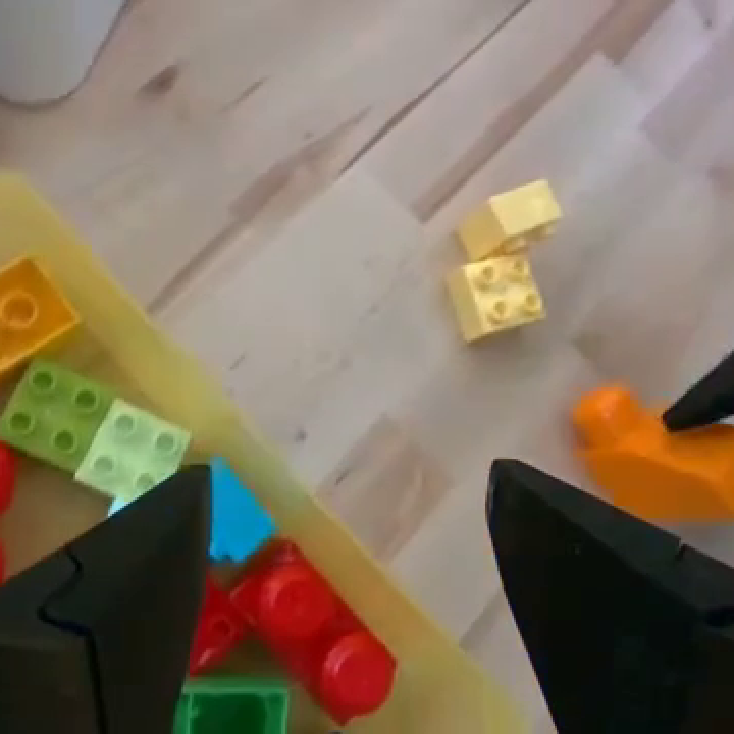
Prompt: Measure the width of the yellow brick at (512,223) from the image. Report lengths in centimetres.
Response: Something like 2.6 centimetres.

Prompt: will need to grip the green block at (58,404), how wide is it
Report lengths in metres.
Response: 0.031 metres

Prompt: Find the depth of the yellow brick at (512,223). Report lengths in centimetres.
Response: 28.0 centimetres, roughly.

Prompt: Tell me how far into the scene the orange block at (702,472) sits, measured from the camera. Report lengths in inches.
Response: Somewhere near 9.7 inches.

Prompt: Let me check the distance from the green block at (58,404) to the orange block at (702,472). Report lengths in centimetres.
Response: ~24.1 centimetres

